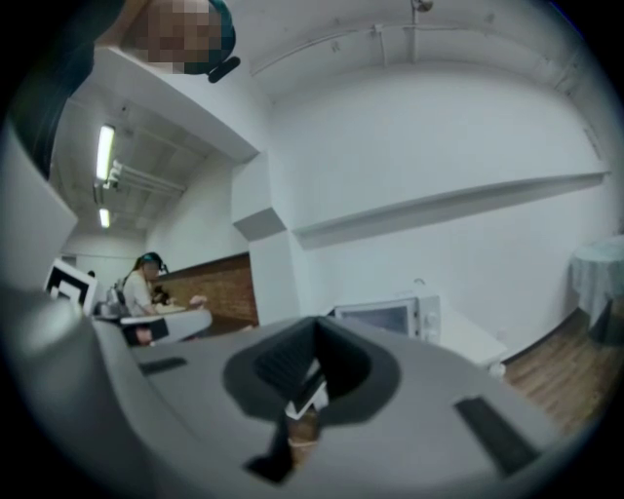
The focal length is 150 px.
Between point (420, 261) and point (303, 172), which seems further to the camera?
point (303, 172)

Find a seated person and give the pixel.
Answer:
[147, 284]

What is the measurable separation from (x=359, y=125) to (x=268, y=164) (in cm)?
74.9

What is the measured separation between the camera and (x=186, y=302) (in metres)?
2.04

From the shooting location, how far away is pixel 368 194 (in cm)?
84.9

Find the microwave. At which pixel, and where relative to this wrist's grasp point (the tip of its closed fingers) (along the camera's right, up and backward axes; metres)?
[385,317], offset (0.287, -0.221, -0.401)

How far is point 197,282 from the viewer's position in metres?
1.88

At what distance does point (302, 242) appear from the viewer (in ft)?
3.90

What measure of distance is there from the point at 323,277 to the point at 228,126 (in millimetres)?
1288

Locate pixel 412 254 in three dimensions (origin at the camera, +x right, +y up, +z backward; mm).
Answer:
(646, -52, -851)

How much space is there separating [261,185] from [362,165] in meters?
0.70

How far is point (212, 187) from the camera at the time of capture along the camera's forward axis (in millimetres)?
1676

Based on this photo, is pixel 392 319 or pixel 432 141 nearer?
pixel 392 319

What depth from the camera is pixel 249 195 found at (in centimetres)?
101.1

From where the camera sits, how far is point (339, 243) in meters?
1.06

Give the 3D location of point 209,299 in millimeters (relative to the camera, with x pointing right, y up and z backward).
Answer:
(-1440, -730, -1717)

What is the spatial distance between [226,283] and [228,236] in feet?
1.91

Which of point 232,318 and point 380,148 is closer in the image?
point 380,148

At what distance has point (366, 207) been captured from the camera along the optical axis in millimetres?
849
